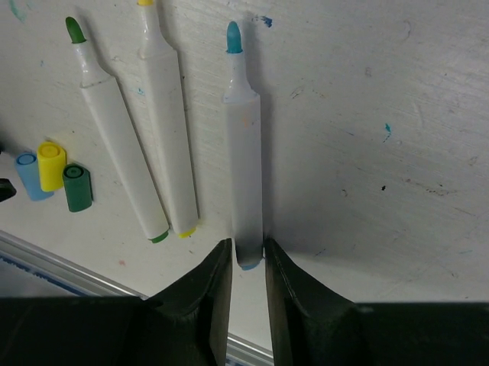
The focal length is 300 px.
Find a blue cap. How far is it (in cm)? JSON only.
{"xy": [26, 162], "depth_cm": 16.4}
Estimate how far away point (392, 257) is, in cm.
12.5
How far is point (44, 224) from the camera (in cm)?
23.2
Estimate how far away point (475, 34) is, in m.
0.068
